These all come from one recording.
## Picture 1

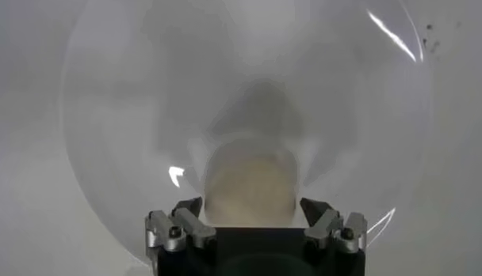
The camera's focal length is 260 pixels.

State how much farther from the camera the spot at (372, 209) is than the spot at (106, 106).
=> 0.035 m.
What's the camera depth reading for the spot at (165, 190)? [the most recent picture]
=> 0.240 m.
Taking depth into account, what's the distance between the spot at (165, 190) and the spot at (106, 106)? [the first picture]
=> 0.091 m.
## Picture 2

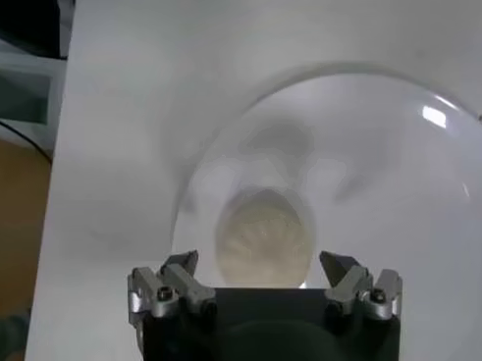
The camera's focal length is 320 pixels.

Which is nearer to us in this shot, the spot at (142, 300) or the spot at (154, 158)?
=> The spot at (142, 300).
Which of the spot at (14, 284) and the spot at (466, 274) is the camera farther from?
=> The spot at (14, 284).
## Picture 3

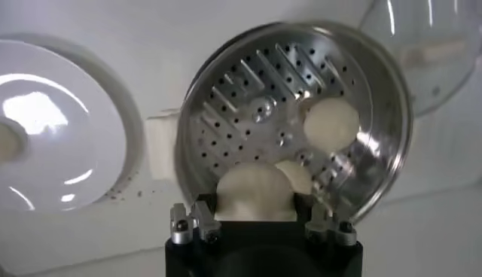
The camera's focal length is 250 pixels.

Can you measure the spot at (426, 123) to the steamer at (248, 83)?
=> 0.479 m.
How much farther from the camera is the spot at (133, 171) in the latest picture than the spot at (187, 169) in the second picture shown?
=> 0.214 m.
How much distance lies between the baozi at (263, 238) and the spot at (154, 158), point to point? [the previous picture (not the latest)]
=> 0.122 m.
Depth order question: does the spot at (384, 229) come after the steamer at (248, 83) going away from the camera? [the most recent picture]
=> Yes.
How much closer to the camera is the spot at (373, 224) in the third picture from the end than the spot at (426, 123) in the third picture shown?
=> 0.304 m.
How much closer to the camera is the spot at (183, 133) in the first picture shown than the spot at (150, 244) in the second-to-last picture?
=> 0.053 m.
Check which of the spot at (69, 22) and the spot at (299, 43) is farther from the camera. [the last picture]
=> The spot at (69, 22).
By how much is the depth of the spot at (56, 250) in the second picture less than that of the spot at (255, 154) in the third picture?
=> 0.086 m.
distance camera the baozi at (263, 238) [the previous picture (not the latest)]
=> 0.277 m.
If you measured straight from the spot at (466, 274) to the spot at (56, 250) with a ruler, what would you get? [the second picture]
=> 0.375 m.
